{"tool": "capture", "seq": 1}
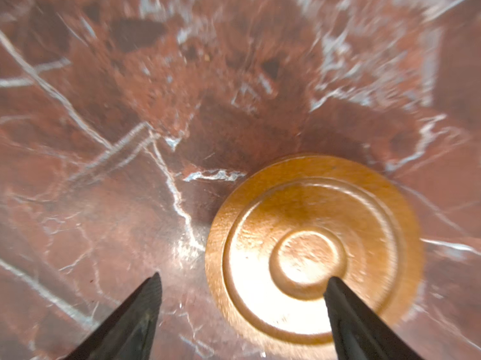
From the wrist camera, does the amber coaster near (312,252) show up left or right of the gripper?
Right
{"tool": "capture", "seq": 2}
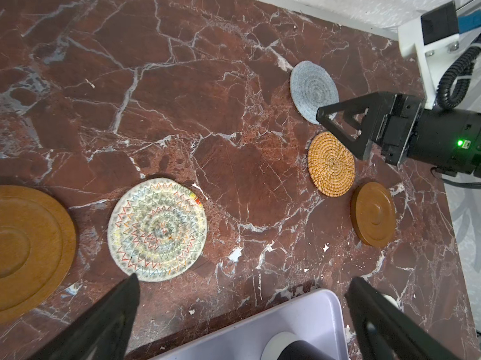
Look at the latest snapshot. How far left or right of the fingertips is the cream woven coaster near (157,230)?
94 mm to the left
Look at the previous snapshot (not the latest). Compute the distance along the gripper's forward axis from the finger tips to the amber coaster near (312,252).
21 mm
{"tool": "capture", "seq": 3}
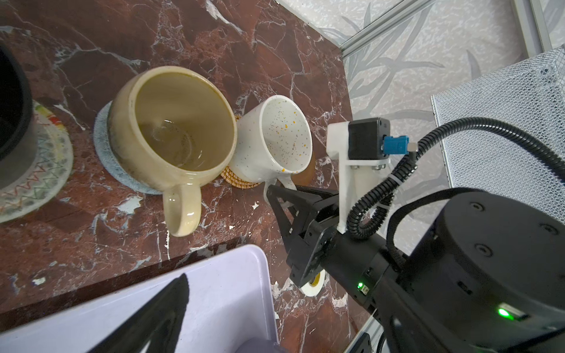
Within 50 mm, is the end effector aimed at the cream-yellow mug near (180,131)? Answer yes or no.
No
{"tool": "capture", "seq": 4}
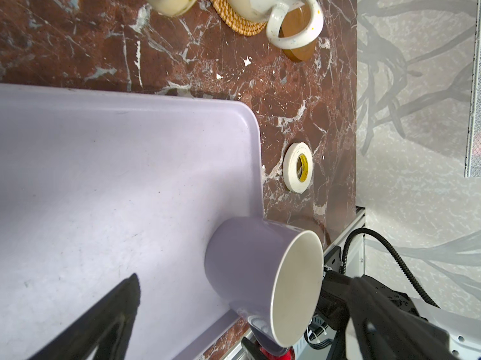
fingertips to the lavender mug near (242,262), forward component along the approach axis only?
67 mm
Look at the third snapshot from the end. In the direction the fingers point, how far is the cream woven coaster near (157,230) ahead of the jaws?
129 mm
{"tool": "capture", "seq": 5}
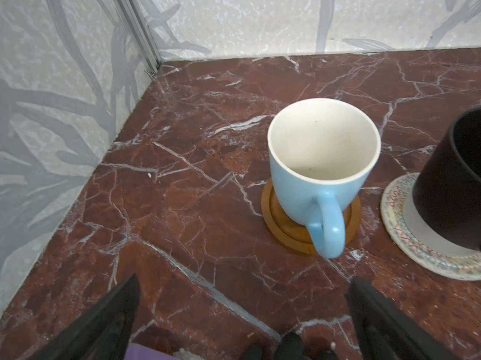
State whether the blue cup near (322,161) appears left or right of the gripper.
Right
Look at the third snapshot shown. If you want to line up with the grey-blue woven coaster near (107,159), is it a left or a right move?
Left
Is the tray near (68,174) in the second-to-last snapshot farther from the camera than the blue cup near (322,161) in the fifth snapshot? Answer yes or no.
No
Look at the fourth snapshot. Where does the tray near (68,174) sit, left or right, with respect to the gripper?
Left
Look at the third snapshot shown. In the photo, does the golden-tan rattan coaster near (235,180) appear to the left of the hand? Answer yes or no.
Yes
